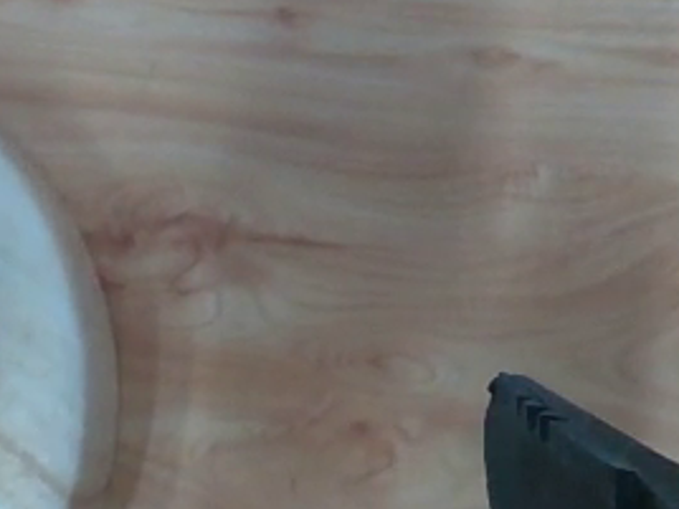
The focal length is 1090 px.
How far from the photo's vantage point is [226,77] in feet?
0.77

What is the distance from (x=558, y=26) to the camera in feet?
0.76

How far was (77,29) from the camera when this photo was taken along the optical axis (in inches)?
9.49

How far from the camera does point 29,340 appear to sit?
0.21 metres

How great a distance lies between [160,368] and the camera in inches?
8.91

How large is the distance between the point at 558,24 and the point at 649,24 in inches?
0.69

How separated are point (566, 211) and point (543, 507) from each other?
10.6cm

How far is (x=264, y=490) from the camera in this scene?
22.0cm

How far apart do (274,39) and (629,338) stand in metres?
0.10

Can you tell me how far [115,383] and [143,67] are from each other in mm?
70

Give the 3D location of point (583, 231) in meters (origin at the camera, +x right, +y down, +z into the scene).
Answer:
(0.047, -0.004, 0.223)

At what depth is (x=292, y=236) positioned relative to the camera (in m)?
0.23

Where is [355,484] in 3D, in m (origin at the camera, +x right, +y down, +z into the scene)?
(0.003, 0.046, 0.219)

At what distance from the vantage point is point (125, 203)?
0.765 feet

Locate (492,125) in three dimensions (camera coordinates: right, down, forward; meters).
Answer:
(0.030, -0.026, 0.229)

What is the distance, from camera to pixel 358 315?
0.22 meters
